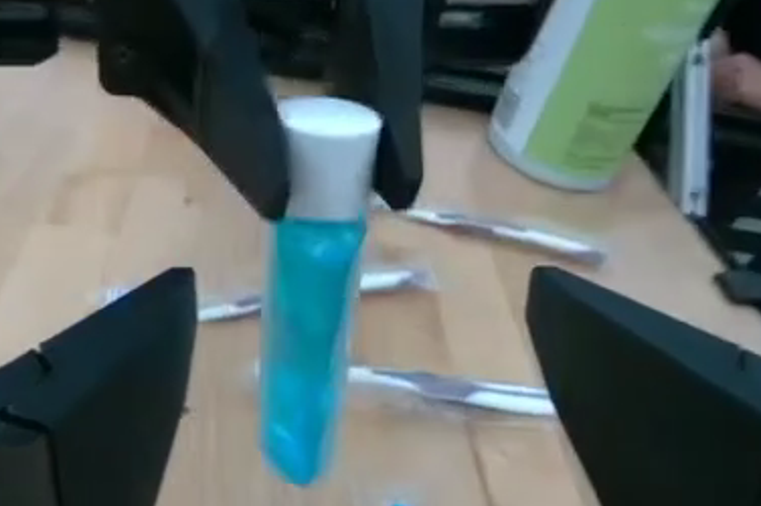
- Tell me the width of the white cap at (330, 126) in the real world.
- 17 mm
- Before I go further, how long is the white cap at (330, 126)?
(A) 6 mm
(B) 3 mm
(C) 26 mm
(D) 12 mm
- C
